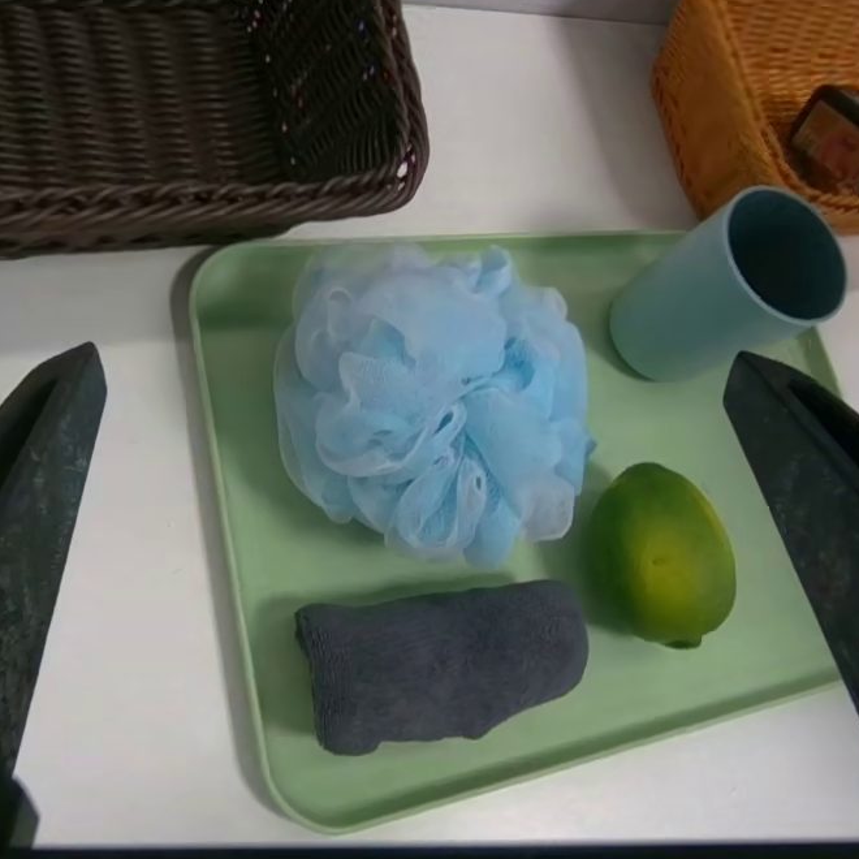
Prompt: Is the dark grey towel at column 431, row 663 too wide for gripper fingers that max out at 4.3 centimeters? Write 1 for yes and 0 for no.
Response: 1

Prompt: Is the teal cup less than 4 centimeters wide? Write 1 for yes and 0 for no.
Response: 0

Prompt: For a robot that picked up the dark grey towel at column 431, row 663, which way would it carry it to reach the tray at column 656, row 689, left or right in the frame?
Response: right

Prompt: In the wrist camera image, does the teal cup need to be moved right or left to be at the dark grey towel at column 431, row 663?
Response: left

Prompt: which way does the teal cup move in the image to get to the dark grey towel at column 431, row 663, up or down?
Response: down

